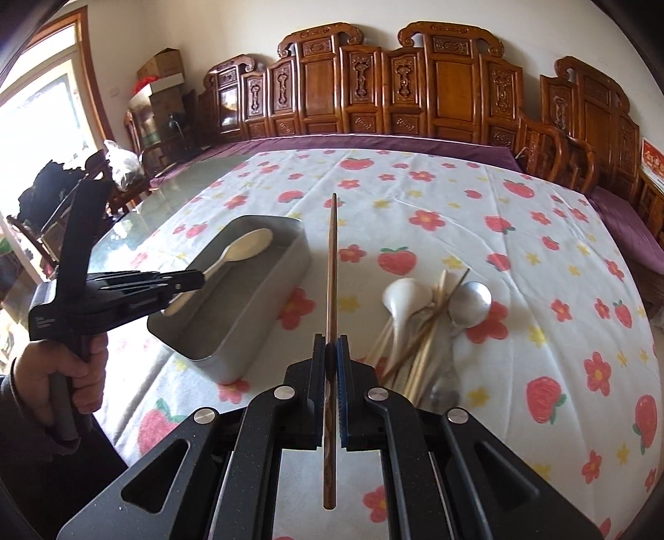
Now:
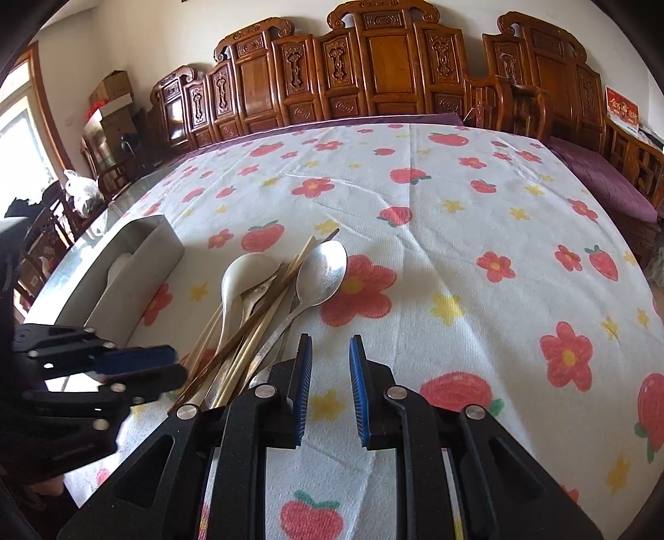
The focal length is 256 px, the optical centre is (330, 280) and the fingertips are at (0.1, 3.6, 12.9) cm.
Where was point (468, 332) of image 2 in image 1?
[549, 353]
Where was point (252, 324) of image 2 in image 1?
[421, 339]
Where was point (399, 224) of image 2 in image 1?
[503, 269]
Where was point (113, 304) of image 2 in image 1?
[259, 304]
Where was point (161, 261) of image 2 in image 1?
[299, 266]
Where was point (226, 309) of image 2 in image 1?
[399, 325]
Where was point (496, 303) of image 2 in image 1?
[562, 335]
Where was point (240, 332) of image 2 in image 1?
[413, 345]
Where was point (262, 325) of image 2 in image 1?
[430, 340]
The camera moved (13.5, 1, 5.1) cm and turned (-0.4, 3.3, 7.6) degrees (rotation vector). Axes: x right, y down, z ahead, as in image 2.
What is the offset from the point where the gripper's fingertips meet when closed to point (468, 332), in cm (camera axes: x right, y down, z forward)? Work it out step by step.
Same point in image 1: (549, 353)
Lens distortion: too large to triangulate
Depth by eye ≈ 15.0 cm
Right of the camera ≈ 9.2 cm
Down from the camera ≈ 3.5 cm
From the fingertips = (right, down, depth) - fingertips = (9.2, 3.5, 15.0) - (0.1, 3.6, 12.9) = (9.1, -0.1, 2.1) cm
Between the fingers? no
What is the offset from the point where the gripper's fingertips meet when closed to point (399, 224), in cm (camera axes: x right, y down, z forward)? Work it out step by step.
Same point in image 1: (503, 269)
Lens distortion: too large to triangulate
Depth by eye ≈ 23.6 cm
Right of the camera ≈ 6.6 cm
Down from the camera ≈ -5.4 cm
From the fingertips = (right, down, depth) - fingertips = (6.6, -5.4, 23.6) - (0.1, 3.6, 12.9) = (6.5, -9.0, 10.7) cm
Between the fingers? no
